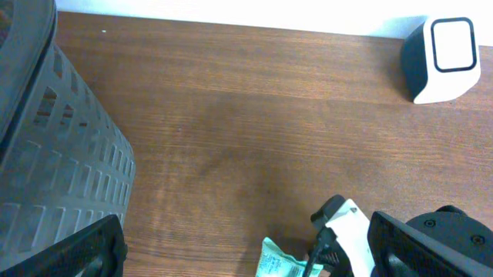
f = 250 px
Q: How far would the fingers have to move in a straight line to touch the grey perforated basket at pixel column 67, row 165? Report lengths in centimeters. Roughly is fine.
A: Roughly 17 centimetres.
